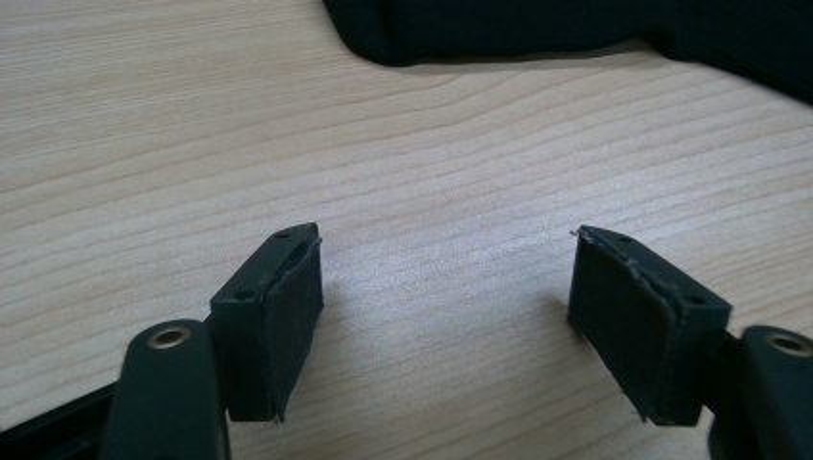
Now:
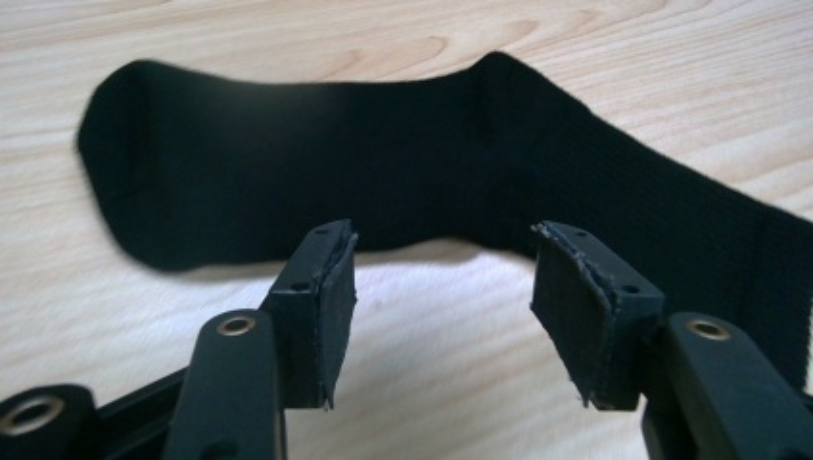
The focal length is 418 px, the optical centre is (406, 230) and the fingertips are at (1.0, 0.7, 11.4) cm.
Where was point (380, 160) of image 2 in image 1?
out of view
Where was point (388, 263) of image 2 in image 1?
[581, 67]
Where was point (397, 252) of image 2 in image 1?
[588, 59]
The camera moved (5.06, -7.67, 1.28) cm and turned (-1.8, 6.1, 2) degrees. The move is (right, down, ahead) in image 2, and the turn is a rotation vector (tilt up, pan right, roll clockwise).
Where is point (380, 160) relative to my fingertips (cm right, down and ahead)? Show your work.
Same point in image 1: out of view, so can't triangulate
Depth by eye: about 15.6 cm
Right of the camera = (x - centre x) * depth / focal length = (380 - 406) * 15.6 / 418 = -1.0 cm
Down from the camera = (y - centre y) * depth / focal length = (160 - 230) * 15.6 / 418 = -2.6 cm
Offset = (right, down, depth) - fingertips = (-1.0, -2.6, 15.6) - (1.0, 0.7, 11.4) = (-2.0, -3.3, 4.2) cm
Would the fingertips close on that exact spot? no
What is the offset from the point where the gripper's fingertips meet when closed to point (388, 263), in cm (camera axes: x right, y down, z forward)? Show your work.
Same point in image 1: (581, 67)
Lens distortion: small
Corrected for the turn = (581, 67) rotated by (1.8, -6.1, -2) degrees = (527, 53)
Parallax in y = 53 - 263 = -210 px
Pixels from centre = 53 - 230 = -177 px
Depth = (focal length * move down - pixels from centre * move ahead) / parallax = (418 * (-7.67) - (-177) * 1.28) / (-210) = (-3206.06 - (-226.56)) / (-210) = -2979.5 / (-210) = 14.2 cm
Right of the camera = (x - centre x) * depth / focal length = (388 - 406) * 14.2 / 418 = -0.6 cm
Down from the camera = (y - centre y) * depth / focal length = (263 - 230) * 14.2 / 418 = 1.1 cm
Offset = (right, down, depth) - fingertips = (-0.6, 1.1, 14.2) - (1.0, 0.7, 11.4) = (-1.6, 0.4, 2.8) cm
Would the fingertips close on that exact spot? no
